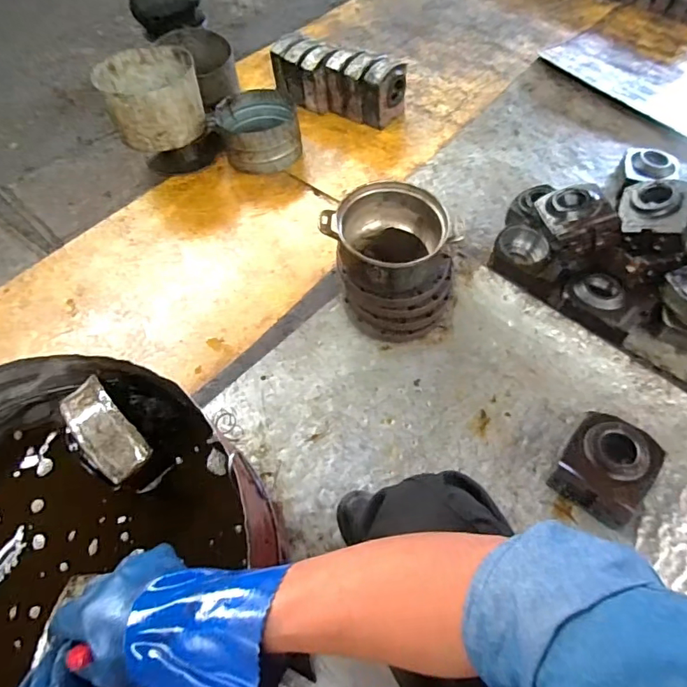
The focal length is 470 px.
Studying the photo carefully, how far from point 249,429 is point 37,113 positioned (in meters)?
1.700

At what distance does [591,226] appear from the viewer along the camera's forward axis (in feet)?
3.809

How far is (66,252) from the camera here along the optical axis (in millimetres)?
1436

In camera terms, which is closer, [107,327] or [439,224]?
[439,224]

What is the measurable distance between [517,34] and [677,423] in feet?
6.388

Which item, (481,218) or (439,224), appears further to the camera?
(481,218)

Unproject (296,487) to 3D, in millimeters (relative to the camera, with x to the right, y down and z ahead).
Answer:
(-96, 293, 974)

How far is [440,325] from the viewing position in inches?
47.13

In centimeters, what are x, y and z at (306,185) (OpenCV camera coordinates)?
(-12.3, -52.5, 155.4)

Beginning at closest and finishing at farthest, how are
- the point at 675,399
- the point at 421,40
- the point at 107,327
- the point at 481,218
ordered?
the point at 675,399 → the point at 107,327 → the point at 481,218 → the point at 421,40

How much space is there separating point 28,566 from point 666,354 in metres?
1.363

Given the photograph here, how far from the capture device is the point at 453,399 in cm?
109.8

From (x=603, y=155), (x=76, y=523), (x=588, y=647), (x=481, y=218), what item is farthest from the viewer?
(x=603, y=155)

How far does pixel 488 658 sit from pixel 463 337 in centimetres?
92.3

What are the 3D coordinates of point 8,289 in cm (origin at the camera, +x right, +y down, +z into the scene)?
(-95.7, -15.5, 137.2)

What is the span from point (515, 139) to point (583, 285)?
29.70 inches

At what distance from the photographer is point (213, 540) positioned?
2.129 ft

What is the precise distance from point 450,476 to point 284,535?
563 millimetres

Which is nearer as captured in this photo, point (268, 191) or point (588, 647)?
point (588, 647)

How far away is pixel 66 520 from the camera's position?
67.9cm

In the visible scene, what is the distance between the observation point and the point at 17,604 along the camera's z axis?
0.622m

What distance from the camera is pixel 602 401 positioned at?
1064mm

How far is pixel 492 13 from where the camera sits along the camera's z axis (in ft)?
7.266
